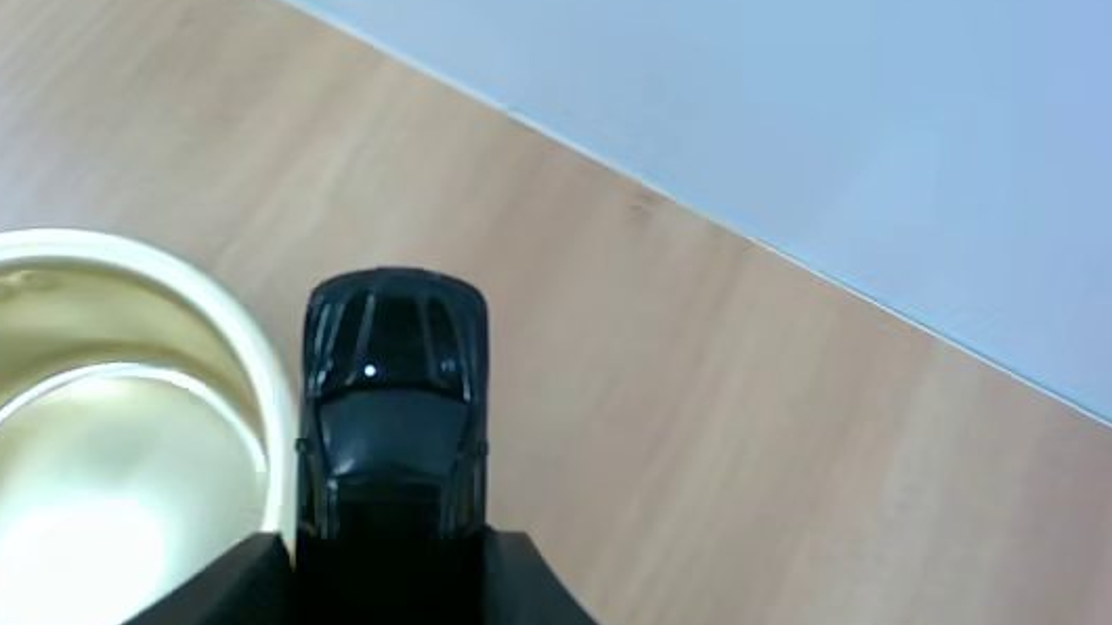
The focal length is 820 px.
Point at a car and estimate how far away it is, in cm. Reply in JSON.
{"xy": [393, 447], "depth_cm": 11.0}
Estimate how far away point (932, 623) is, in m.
0.287
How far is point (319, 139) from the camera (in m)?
0.352
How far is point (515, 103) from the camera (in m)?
0.355
